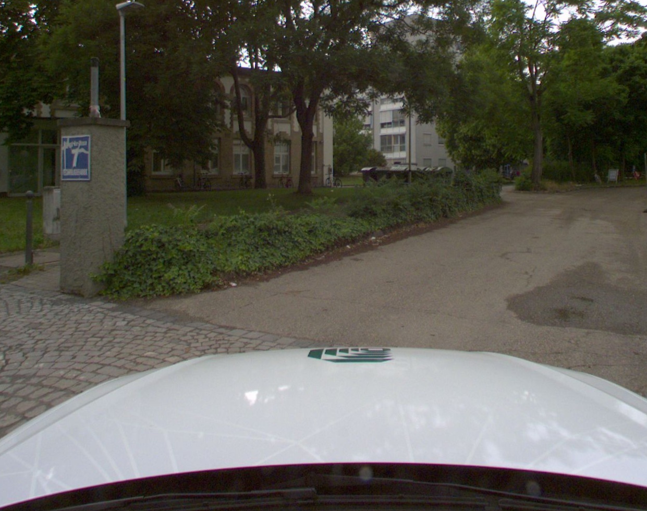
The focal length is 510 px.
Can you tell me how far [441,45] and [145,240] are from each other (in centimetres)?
1062

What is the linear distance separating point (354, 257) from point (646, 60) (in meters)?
37.3

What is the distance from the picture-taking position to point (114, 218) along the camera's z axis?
595 cm

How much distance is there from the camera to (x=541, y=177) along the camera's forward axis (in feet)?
100.0

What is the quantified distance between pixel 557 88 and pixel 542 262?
2871 cm

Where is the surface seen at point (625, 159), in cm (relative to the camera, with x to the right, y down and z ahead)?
(2859, -882, 4601)

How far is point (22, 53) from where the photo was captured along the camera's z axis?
2030 centimetres

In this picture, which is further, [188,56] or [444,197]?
[444,197]

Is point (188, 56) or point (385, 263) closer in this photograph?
point (385, 263)

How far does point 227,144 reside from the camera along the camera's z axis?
3131cm

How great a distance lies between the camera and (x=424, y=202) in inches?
513

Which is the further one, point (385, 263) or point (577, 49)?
point (577, 49)

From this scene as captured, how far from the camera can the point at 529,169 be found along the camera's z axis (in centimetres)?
3083

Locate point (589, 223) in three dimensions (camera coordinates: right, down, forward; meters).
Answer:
(7.28, -0.88, 13.68)

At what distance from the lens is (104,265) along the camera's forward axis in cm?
589

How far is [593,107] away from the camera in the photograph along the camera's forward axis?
96.9 feet

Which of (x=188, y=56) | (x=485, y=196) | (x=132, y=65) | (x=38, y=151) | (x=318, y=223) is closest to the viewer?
(x=318, y=223)

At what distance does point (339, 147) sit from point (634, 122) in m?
26.6

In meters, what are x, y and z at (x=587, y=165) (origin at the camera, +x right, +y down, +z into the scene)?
(20.65, -6.87, 38.16)

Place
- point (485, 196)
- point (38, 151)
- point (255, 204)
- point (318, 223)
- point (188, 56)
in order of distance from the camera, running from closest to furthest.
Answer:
point (318, 223) → point (188, 56) → point (255, 204) → point (485, 196) → point (38, 151)

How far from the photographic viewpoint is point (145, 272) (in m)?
5.97

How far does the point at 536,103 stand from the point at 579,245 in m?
21.4

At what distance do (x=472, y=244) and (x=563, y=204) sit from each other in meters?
13.1
